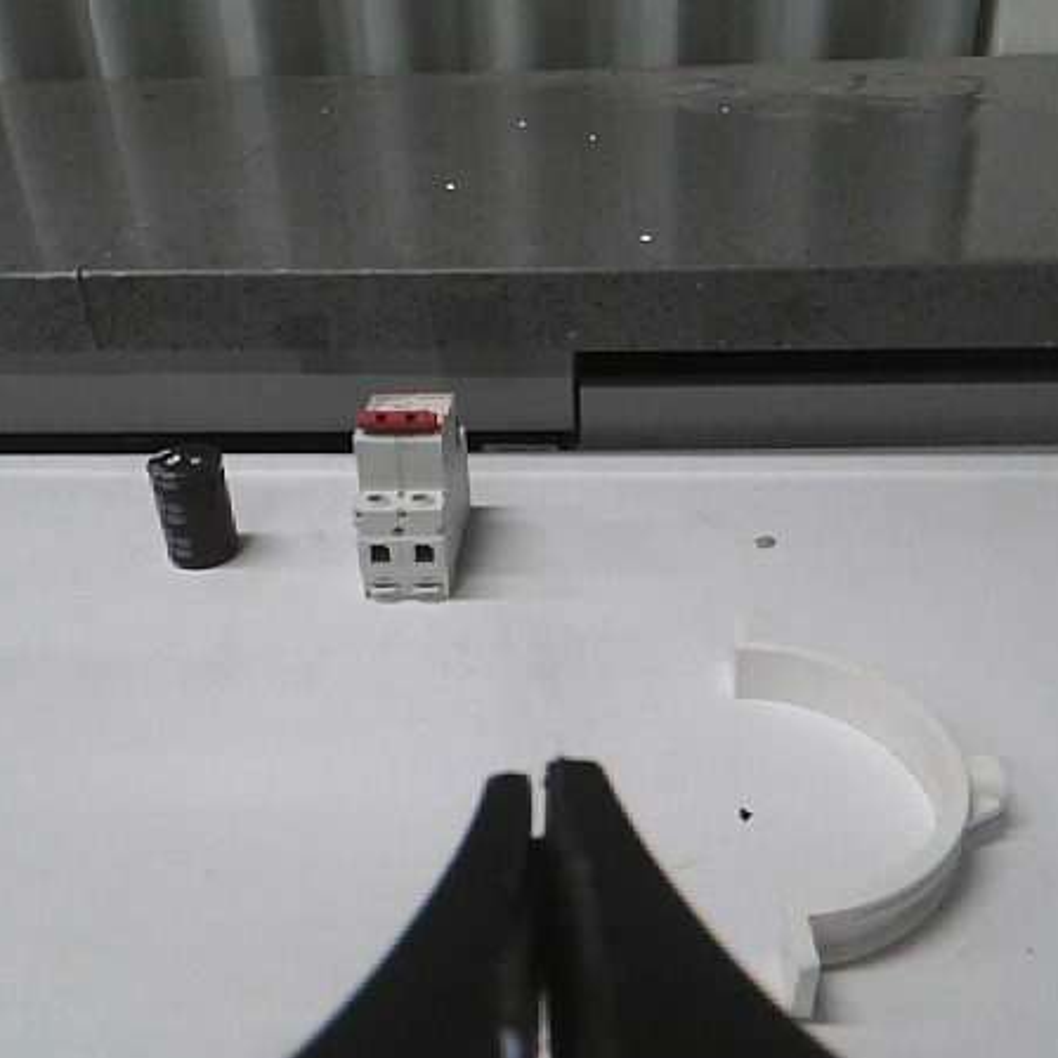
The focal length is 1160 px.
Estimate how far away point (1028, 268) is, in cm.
50.1
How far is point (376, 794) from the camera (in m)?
0.372
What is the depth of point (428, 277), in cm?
52.3
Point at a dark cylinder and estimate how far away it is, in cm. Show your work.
Position in the image: (185, 473)
Endpoints: (181, 448), (205, 568)
Size in pixels = √((205 - 181)² + (568 - 448)²) = 122 px
Physical size ≈ 5.2 cm
Depth = focal length × physical size / size in pixels = 1160 × 5.2 / 122 = 49.4 cm
